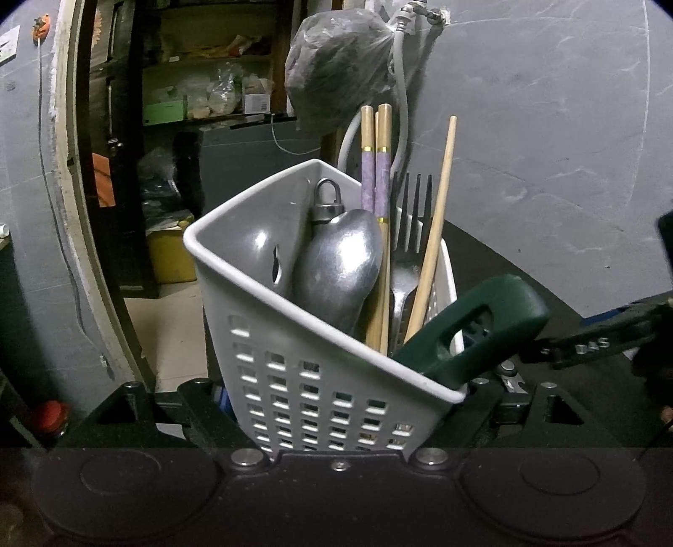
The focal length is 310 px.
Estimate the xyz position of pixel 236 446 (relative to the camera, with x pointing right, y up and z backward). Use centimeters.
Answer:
(-2.5, -3.8, -6.7)

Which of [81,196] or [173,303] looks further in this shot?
[173,303]

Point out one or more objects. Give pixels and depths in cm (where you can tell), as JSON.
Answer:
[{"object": "fork", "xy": [405, 276]}, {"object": "ladle", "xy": [337, 269], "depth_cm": 14.4}, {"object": "white basket", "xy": [320, 379], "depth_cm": 8.8}]

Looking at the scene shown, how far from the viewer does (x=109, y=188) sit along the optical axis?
46.29 inches

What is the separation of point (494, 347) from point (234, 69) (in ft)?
6.84

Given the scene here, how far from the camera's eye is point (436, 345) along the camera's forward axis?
0.09 meters

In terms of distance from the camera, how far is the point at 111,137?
105.0 cm

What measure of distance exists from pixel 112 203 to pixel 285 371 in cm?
165.2

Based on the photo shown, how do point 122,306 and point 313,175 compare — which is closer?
point 313,175

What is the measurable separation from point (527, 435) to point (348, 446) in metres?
0.06

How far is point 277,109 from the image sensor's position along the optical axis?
5.408 ft

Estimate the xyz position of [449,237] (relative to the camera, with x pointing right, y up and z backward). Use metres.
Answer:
(0.203, 0.098, -0.561)

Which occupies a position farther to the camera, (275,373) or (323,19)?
(323,19)

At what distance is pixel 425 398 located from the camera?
0.266 ft

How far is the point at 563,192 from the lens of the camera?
0.37 metres

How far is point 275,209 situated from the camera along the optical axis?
12.4 cm

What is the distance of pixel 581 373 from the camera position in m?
0.27

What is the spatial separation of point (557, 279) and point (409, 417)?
46.0 cm
